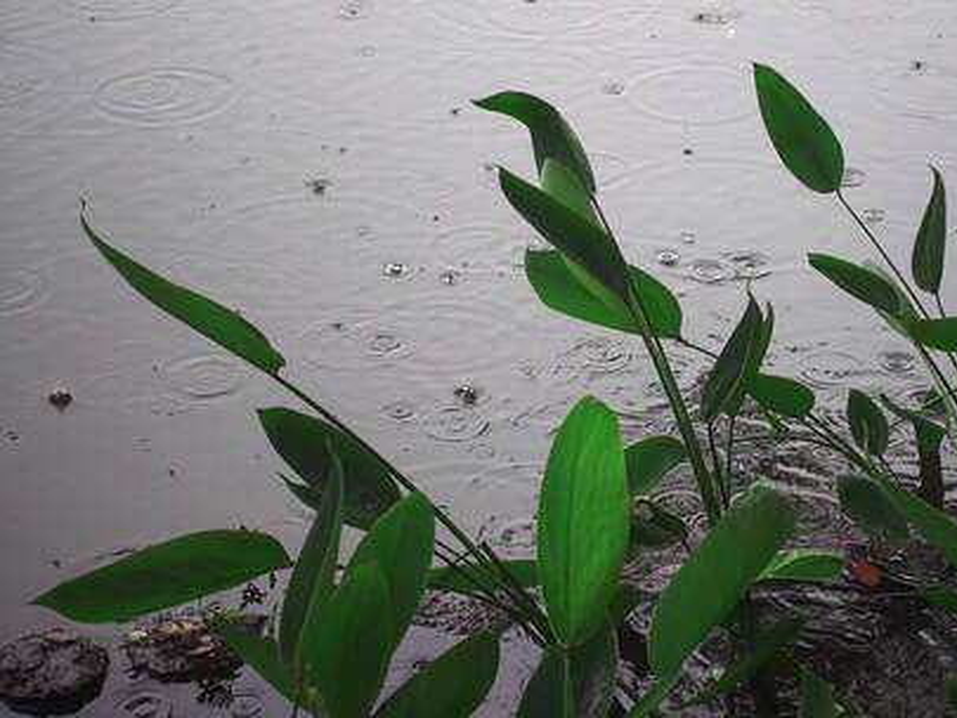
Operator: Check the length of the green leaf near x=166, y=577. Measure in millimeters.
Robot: ~237 mm.
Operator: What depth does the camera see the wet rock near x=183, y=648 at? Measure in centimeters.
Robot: ~262.7 cm.
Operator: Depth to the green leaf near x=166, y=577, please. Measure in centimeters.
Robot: ~222.4 cm.
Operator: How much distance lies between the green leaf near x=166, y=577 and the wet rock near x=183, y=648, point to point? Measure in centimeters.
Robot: ~42.4 cm.
